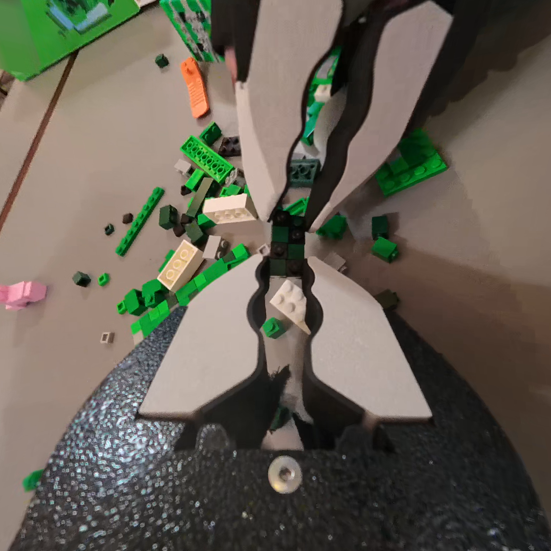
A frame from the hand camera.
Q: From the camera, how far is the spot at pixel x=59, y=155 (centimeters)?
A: 33.5 centimeters.
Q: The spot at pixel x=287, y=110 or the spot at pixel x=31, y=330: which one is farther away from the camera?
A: The spot at pixel x=31, y=330.
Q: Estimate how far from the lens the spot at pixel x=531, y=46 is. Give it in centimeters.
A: 14.9 centimeters.
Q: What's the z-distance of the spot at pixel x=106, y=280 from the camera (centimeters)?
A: 22.4 centimeters.
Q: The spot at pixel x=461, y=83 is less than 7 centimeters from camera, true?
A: No.
